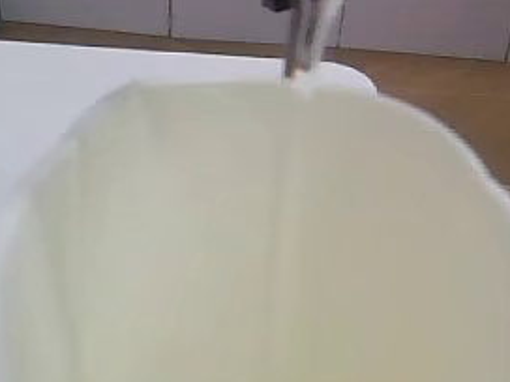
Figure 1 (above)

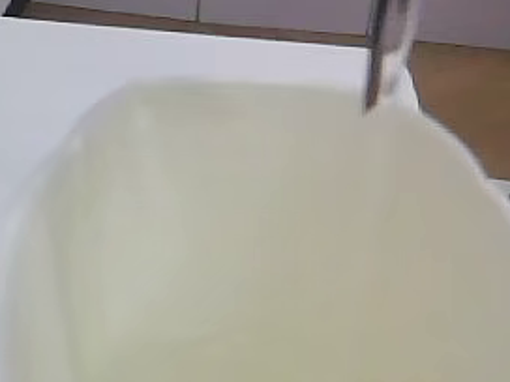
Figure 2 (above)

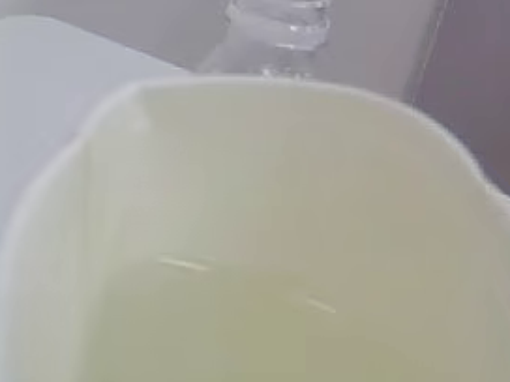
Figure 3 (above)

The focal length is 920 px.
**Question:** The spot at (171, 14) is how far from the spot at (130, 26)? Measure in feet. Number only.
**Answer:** 0.2

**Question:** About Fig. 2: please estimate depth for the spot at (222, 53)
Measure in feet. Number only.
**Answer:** 1.6

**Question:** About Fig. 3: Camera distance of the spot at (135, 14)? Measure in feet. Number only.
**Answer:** 2.6

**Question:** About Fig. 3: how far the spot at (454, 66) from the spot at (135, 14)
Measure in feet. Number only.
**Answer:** 3.8

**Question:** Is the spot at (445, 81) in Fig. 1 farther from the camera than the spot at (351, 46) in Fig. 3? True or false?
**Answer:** true

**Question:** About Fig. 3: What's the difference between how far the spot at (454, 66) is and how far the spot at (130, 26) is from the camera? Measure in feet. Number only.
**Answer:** 3.4

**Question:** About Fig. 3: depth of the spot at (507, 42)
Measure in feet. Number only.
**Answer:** 5.9

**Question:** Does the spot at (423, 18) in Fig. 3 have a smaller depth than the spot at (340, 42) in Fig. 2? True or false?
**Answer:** true

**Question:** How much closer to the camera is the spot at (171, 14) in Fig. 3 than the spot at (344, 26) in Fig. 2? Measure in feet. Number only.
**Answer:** 3.7

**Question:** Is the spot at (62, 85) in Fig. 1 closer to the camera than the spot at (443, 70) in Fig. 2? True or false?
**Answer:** true

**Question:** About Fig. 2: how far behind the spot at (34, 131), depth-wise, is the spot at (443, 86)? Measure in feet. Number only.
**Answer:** 4.9

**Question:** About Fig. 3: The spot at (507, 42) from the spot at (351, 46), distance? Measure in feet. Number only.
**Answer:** 1.9

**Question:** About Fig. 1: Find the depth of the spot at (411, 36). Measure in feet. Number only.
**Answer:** 6.7

